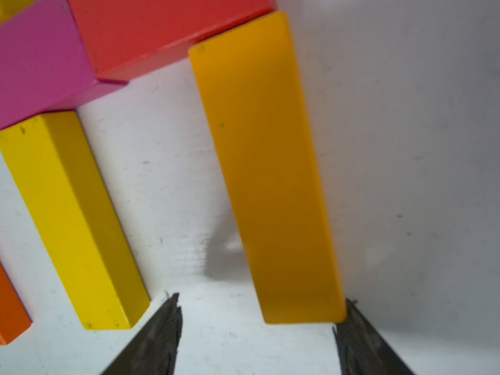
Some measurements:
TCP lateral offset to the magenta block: 0.085 m to the left
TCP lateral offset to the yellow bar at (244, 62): 0.007 m to the left
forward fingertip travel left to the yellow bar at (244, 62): 0.013 m
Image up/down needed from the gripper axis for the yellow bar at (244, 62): up
